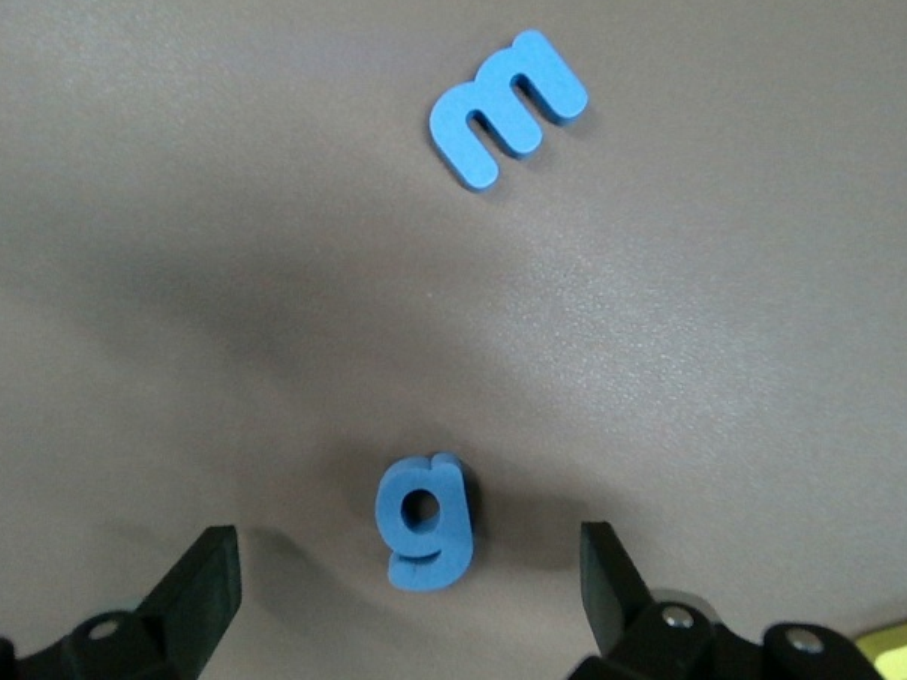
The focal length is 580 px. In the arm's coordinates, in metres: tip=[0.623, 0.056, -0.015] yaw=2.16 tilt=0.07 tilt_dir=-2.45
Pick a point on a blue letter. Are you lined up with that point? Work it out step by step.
Blue letter: at (530, 65)
Where the gripper would land: (411, 533)
Gap right in the image ≈ 0.032 m
Gap up in the image ≈ 0.123 m
Image right, in the arm's axes = (cos(yaw), sin(yaw)) = (cos(2.16), sin(2.16)) = (-0.556, 0.831)
Image up, in the arm's axes = (-sin(yaw), cos(yaw)) = (-0.831, -0.556)
Move = gap right × image right + gap up × image up = 0.032 × (-0.556, 0.831) + 0.123 × (-0.831, -0.556) = (-0.120, -0.042) m
Target = tip + move = (0.623, 0.056) + (-0.120, -0.042) = (0.503, 0.014) m
Distance to move = √((-0.120)² + (-0.042)²) = 0.127 m
Lined up (within 0.02 m)? 0.127 ≥ 0.02, so no
